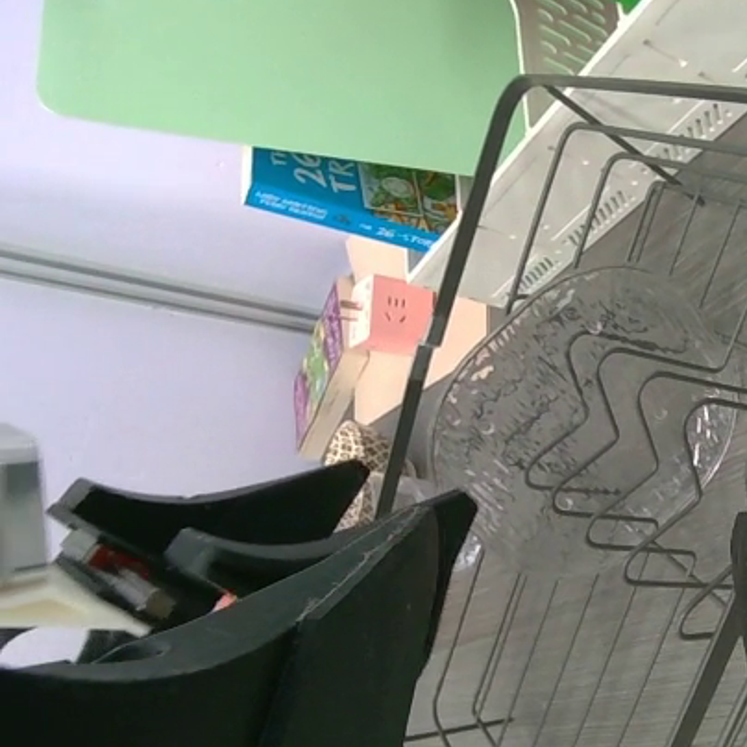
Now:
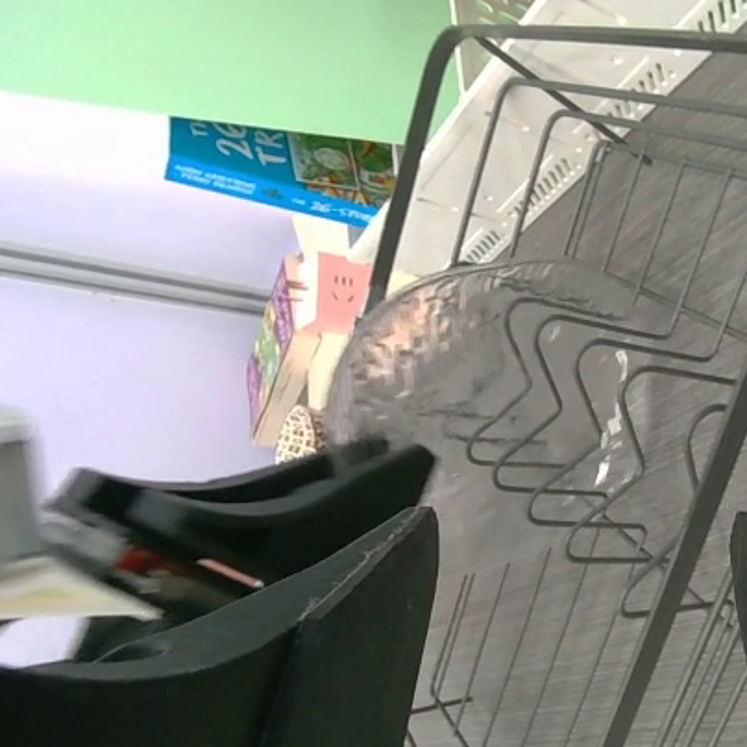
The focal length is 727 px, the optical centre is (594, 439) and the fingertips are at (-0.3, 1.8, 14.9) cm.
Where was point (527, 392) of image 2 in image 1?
[586, 421]
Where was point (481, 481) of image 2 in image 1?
[536, 505]
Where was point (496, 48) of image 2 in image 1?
[560, 94]
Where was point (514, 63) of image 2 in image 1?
[578, 108]
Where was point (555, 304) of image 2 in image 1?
[619, 337]
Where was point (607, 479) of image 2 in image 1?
[663, 506]
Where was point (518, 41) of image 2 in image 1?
[580, 89]
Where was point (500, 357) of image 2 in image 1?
[564, 388]
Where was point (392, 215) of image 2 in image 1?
[459, 244]
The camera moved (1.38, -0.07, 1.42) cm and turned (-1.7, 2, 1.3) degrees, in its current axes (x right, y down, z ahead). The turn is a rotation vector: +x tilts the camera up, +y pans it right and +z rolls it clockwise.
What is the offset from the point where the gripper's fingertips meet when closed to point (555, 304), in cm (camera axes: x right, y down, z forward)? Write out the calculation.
In image 1: (619, 337)
Lens distortion: small
With the camera's turn undone = (619, 337) rotated by (1.7, -2, -1.3) degrees = (591, 315)
Disparity in x = 591 − 555 = 36 px
Pixels from centre = 591 − 594 = -3 px
Depth = (focal length × move right − pixels from centre × move ahead) / disparity = (727 × 1.38 − (-3) × 1.42) / 36 = (1003.26 − (-4.26)) / 36 = 1007.52 / 36 = 28.0 cm
Right of the camera = (x − centre x) × depth / focal length = (555 − 594) × 28.0 / 727 = -1.5 cm
Down from the camera = (y − centre y) × depth / focal length = (304 − 439) × 28.0 / 727 = -5.2 cm
Offset = (right, down, depth) − fingertips = (-1.5, -5.2, 28.0) − (-0.3, 1.8, 14.9) = (-1.2, -7.0, 13.1) cm
Is that point where the fingertips would close? no
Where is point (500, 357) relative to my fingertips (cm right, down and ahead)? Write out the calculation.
In image 1: (564, 388)
Lens distortion: small
With the camera's turn undone = (564, 388) rotated by (1.7, -2, -1.3) degrees = (537, 367)
Disparity in x = 537 − 500 = 37 px
Pixels from centre = 537 − 594 = -57 px
Depth = (focal length × move right − pixels from centre × move ahead) / disparity = (727 × 1.38 − (-57) × 1.42) / 37 = (1003.26 − (-80.94)) / 37 = 1084.2 / 37 = 29.3 cm
Right of the camera = (x − centre x) × depth / focal length = (500 − 594) × 29.3 / 727 = -3.8 cm
Down from the camera = (y − centre y) × depth / focal length = (357 − 439) × 29.3 / 727 = -3.3 cm
Offset = (right, down, depth) − fingertips = (-3.8, -3.3, 29.3) − (-0.3, 1.8, 14.9) = (-3.5, -5.1, 14.4) cm
Is that point where the fingertips would close? no
